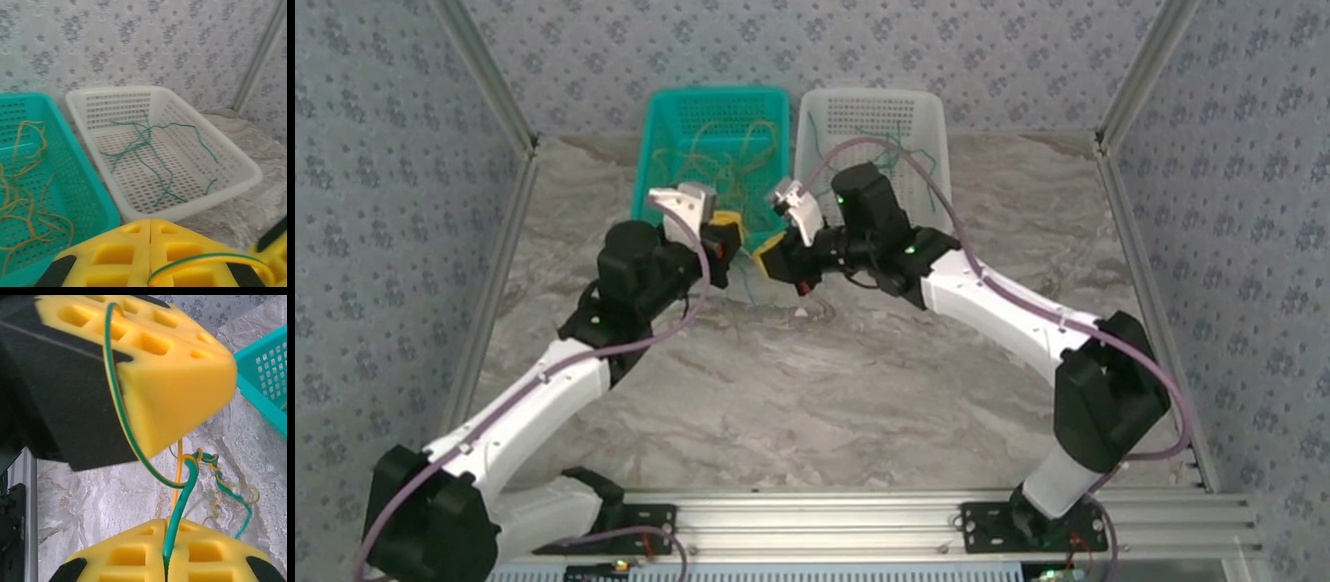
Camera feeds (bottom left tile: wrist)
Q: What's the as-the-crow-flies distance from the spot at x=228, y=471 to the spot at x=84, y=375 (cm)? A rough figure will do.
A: 32 cm
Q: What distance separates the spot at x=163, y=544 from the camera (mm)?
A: 71 mm
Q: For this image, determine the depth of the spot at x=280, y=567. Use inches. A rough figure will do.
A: 10 in
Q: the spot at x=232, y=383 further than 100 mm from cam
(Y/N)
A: N
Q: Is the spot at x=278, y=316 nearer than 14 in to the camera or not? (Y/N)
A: N
